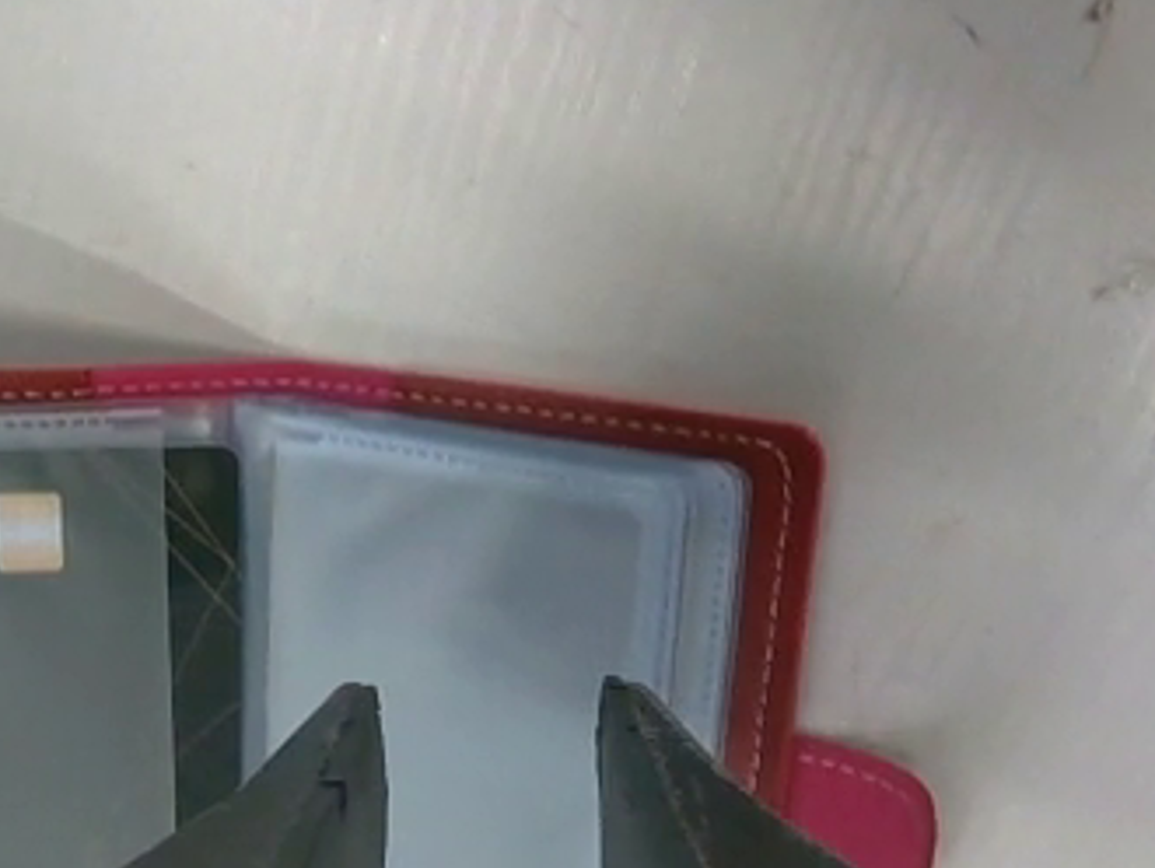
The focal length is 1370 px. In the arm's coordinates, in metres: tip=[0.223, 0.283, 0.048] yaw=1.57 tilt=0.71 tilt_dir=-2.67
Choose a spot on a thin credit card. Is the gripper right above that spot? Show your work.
Thin credit card: at (29, 607)
Spot straight below the gripper: (586, 630)
Offset right in the image ≈ -0.073 m
Offset up in the image ≈ 0.001 m
Image right, in the arm's axes = (cos(yaw), sin(yaw)) = (cos(1.57), sin(1.57)) = (0.001, 1.000)
Image up, in the arm's axes = (-sin(yaw), cos(yaw)) = (-1.000, 0.001)
Move = offset right * image right + offset up * image up = -0.073 * (0.001, 1.000) + 0.001 * (-1.000, 0.001) = (-0.001, -0.073) m
Goal = tip + move = (0.223, 0.283) + (-0.001, -0.073) = (0.222, 0.210) m
Distance to move = sqrt((-0.001)^2 + (-0.073)^2) = 0.073 m
Lined up (within 0.02 m)? 0.073 >= 0.02, so no
